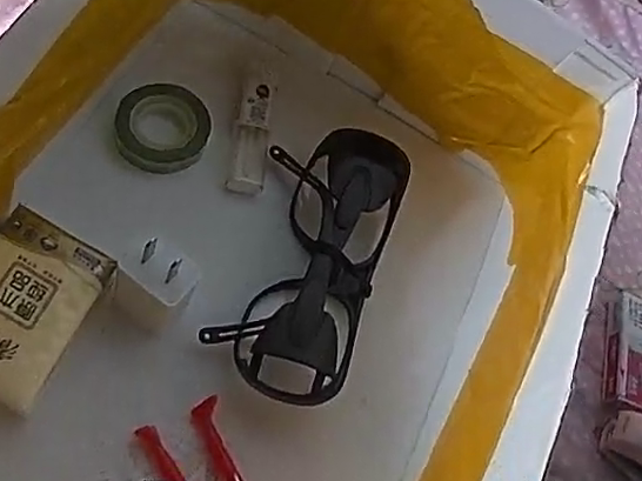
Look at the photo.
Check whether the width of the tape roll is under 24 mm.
No
